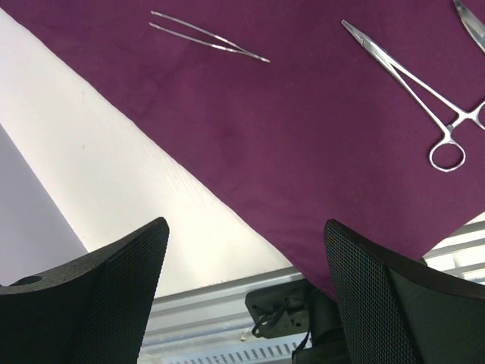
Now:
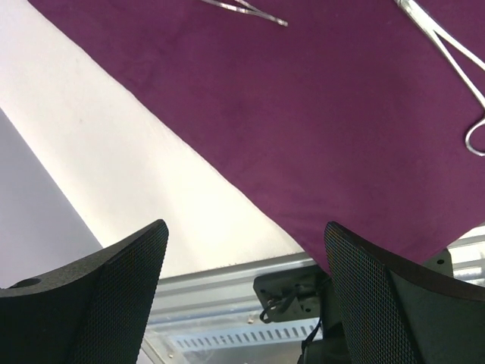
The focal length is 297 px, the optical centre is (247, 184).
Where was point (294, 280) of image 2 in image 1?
[284, 295]
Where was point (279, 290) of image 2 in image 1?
[270, 305]
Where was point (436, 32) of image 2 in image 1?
[394, 67]
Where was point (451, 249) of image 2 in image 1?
[426, 259]
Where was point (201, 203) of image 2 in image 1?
[194, 222]
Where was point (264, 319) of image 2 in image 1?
[256, 333]
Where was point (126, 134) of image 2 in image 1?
[126, 158]
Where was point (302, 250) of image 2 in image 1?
[291, 265]
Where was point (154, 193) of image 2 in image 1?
[151, 213]
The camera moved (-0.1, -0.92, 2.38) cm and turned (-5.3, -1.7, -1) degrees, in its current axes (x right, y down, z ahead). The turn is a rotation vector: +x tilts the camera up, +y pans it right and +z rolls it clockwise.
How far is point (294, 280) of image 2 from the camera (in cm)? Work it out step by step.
Same point in image 1: (284, 295)
Lens distortion: small
Corrected for the turn = (284, 295) rotated by (5.3, 1.7, 1) degrees = (290, 266)
Shift in y = 266 - 280 = -14 px
Pixels from centre = 266 - 184 = 82 px
Depth = (focal length * move down - pixels from centre * move ahead) / shift = (297 * (-0.92) - 82 * 2.38) / (-14) = (-273.24 - 195.16) / (-14) = -468.4 / (-14) = 33.5 cm
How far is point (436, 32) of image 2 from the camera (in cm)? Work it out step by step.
Same point in image 1: (394, 67)
Lens distortion: small
Corrected for the turn = (394, 67) rotated by (5.3, 1.7, 1) degrees = (414, 35)
Shift in x = 414 - 436 = -22 px
Pixels from centre = 414 - 247 = 167 px
Depth = (focal length * move right - pixels from centre * move ahead) / shift = (297 * (-0.1) - 167 * 2.38) / (-22) = (-29.7 - 397.46) / (-22) = -427.16 / (-22) = 19.4 cm
